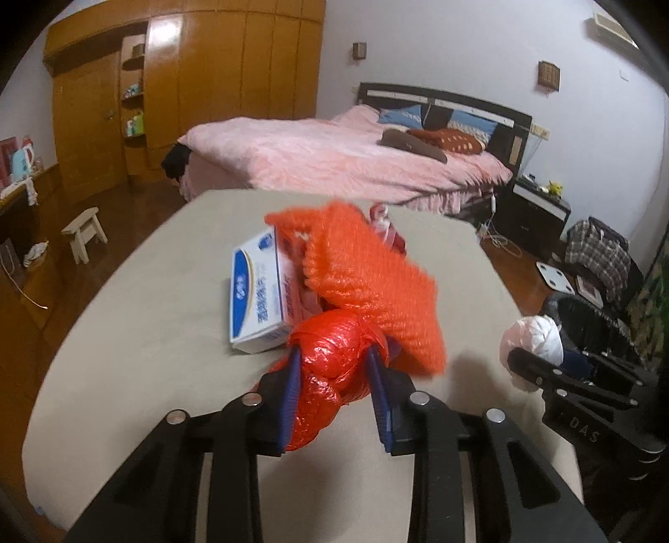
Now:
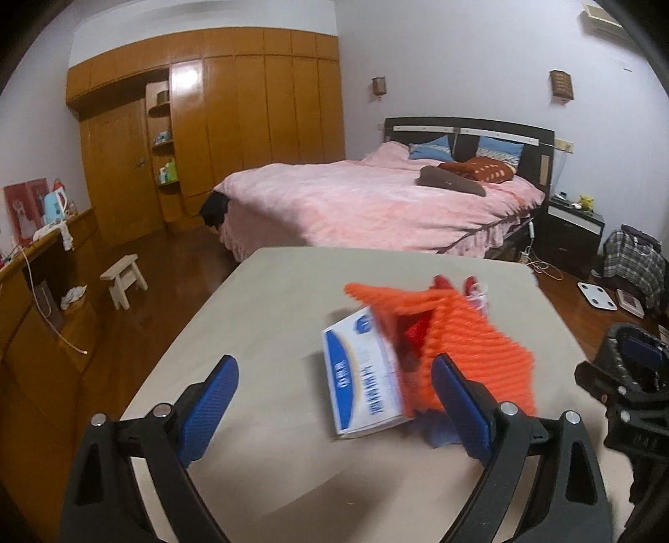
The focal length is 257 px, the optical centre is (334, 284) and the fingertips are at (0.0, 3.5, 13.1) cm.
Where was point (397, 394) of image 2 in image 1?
[282, 303]
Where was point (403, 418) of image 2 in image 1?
[285, 327]
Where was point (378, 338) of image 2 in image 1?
[276, 254]
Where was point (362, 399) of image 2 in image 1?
[252, 309]
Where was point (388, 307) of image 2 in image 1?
[289, 227]
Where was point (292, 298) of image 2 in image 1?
[222, 231]
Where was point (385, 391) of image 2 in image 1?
[272, 300]
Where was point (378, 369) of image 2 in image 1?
[270, 280]
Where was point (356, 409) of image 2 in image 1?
[247, 318]
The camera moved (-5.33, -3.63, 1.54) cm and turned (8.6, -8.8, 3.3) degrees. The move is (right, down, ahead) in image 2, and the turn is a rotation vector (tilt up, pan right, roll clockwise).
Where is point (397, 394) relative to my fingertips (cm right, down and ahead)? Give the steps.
In image 1: (282, 303)
Lens distortion: too large to triangulate
Depth by eye: about 16.7 cm
Right of the camera: about 4.5 cm
Down from the camera: about 7.8 cm
From the fingertips = (right, down, depth) - fingertips = (4.5, 7.8, 16.7) - (0.0, 3.5, 13.1) = (4.5, 4.3, 3.6) cm
Would closing now pinch that exact spot? no
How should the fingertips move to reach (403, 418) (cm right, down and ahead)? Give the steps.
In image 1: (285, 327)
Lens distortion: too large to triangulate
Depth by eye: about 15.9 cm
Right of the camera: about 4.8 cm
Down from the camera: about 9.5 cm
From the fingertips = (right, down, depth) - fingertips = (4.8, 9.5, 15.9) - (0.0, 3.5, 13.1) = (4.8, 6.0, 2.8) cm
Would closing now pinch that exact spot? no
